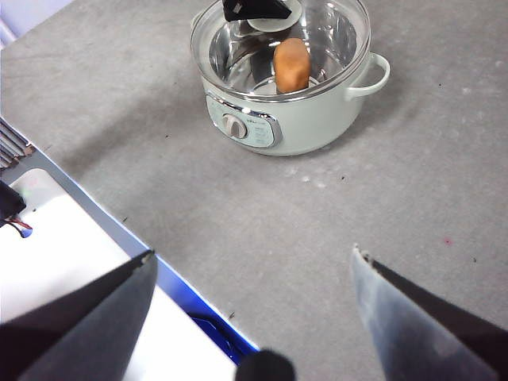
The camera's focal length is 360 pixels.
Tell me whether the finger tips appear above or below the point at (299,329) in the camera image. In the camera image, the finger tips are above the point at (299,329).
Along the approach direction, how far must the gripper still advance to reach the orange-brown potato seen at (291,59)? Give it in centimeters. 42.4 cm from the fingertips.
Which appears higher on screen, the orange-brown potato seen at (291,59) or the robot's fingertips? The orange-brown potato seen at (291,59) is higher in the photo.
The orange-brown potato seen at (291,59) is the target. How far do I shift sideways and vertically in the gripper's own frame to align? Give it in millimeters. Go 45 mm right and 61 mm up.
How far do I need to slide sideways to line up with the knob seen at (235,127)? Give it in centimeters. Roughly 3.3 cm left.
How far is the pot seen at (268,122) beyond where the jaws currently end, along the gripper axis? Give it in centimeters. Approx. 34.2 cm.
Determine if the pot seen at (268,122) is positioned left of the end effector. No.
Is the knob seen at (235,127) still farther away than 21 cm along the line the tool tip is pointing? Yes.
